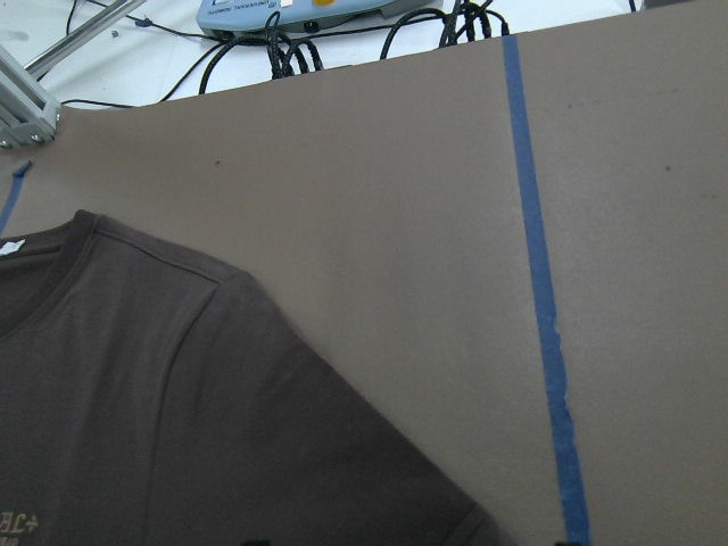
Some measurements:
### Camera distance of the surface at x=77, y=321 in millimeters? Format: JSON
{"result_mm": 349}

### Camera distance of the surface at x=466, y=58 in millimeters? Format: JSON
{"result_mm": 379}

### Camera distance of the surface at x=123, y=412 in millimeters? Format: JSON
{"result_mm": 306}

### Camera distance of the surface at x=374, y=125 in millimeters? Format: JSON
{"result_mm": 369}

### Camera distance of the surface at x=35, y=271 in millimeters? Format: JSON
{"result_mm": 382}

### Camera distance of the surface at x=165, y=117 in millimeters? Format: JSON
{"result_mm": 432}

